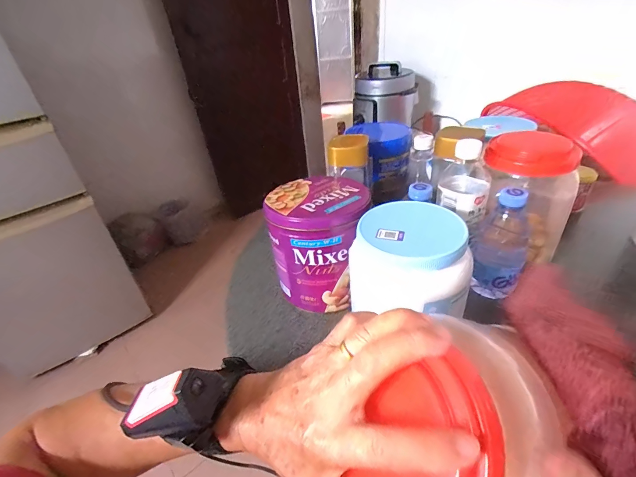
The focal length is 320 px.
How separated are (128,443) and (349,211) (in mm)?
319

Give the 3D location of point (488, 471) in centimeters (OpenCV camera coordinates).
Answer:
(8.3, 11.3, 15.7)

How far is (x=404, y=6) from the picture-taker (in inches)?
50.87

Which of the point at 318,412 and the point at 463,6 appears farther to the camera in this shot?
the point at 463,6

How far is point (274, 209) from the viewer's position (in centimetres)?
42.2

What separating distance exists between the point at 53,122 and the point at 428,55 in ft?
4.524

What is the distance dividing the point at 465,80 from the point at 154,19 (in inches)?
63.96

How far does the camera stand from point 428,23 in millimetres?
1273

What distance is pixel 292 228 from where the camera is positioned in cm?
41.4

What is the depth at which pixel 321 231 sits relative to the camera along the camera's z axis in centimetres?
41.2

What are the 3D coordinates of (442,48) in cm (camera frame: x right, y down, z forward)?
(49.2, -75.3, 127.9)

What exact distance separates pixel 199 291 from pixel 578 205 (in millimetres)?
1624

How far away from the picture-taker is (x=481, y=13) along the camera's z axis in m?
1.172

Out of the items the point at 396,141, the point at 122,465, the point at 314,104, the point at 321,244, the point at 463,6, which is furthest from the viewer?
the point at 314,104

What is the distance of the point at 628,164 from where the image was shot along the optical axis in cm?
74.5

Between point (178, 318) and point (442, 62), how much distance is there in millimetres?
1706

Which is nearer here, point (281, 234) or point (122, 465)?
point (122, 465)

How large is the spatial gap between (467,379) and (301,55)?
83.85 inches

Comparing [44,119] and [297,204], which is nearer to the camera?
[297,204]

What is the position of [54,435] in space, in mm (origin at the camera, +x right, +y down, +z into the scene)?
(-209, 156, 255)

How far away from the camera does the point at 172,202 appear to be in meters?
1.972

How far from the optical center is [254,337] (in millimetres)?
458

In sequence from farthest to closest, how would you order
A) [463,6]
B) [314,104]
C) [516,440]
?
[314,104] > [463,6] > [516,440]
